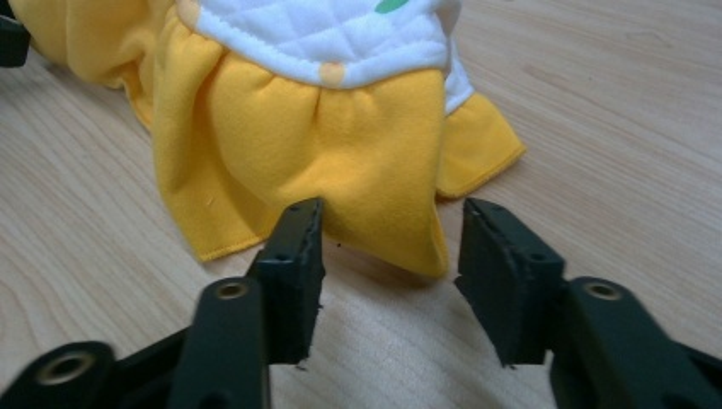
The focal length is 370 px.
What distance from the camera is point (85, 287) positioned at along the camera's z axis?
127mm

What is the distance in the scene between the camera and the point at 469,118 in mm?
141

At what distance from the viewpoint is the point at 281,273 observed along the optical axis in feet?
0.230

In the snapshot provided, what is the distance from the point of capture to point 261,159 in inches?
3.80

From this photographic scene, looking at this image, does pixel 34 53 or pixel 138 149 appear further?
pixel 34 53

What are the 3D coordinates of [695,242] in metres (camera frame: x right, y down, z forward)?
(0.112, 0.013, 0.123)

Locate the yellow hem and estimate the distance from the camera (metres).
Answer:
(341, 196), 0.094 metres

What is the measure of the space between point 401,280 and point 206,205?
68 millimetres

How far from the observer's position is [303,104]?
0.099m

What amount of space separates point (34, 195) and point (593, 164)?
0.740 feet

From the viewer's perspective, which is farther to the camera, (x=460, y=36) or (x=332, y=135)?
(x=460, y=36)

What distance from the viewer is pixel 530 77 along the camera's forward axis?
175 mm

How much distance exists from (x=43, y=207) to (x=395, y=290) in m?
0.144

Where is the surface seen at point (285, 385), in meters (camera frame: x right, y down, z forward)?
(-0.022, 0.052, 0.106)

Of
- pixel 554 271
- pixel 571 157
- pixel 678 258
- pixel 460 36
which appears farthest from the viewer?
pixel 460 36

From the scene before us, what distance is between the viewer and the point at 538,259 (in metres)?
0.069

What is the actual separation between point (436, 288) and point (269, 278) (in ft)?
0.216

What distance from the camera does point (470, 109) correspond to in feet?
0.465
